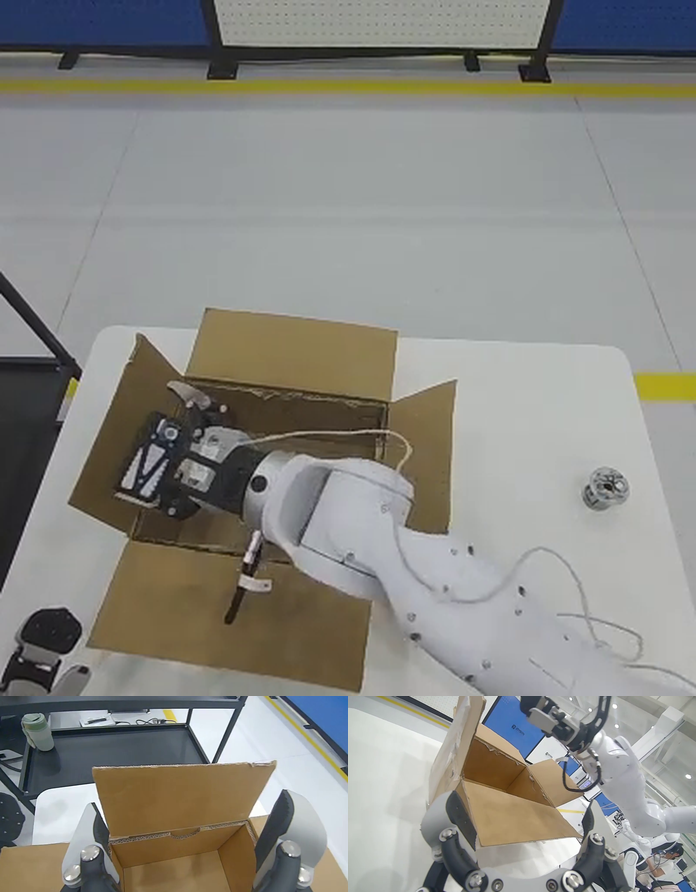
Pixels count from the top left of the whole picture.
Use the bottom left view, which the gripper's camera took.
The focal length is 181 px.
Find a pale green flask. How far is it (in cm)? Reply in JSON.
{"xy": [38, 731], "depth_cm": 65.8}
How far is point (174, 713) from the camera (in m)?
1.636
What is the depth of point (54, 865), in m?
0.209
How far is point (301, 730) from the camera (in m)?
2.146
